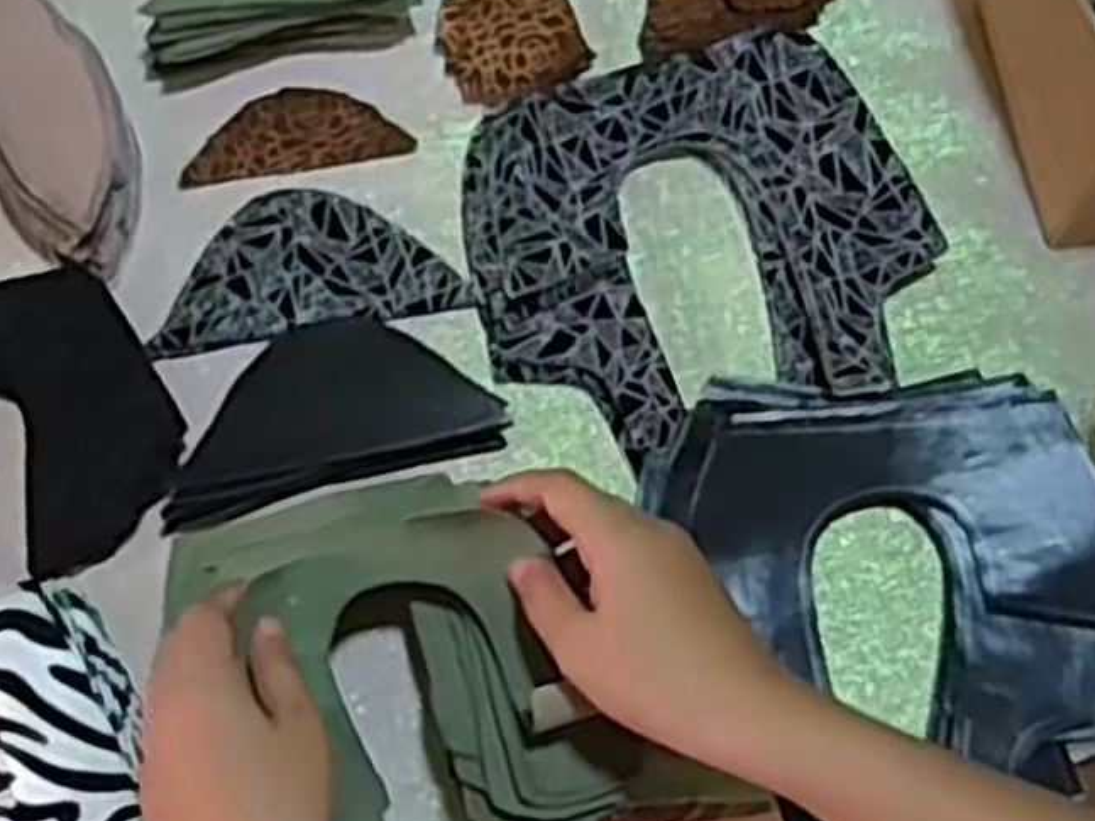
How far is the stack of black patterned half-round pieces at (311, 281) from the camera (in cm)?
62.0
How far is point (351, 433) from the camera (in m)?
0.58
